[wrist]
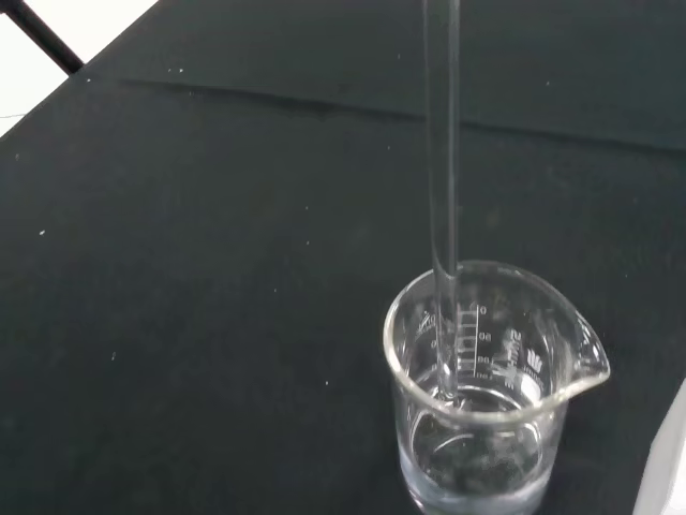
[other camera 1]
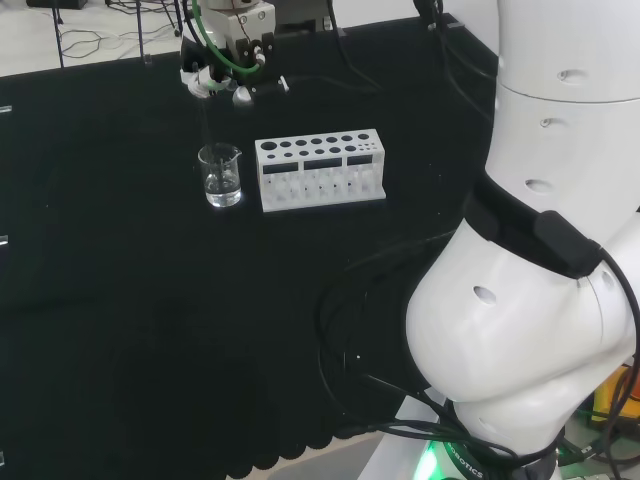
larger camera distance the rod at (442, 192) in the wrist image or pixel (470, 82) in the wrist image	pixel (470, 82) in the wrist image
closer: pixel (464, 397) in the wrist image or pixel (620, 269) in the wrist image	pixel (464, 397) in the wrist image
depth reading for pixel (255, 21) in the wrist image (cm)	60
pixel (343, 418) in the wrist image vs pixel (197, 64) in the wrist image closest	pixel (343, 418) in the wrist image
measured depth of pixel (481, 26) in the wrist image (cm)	55
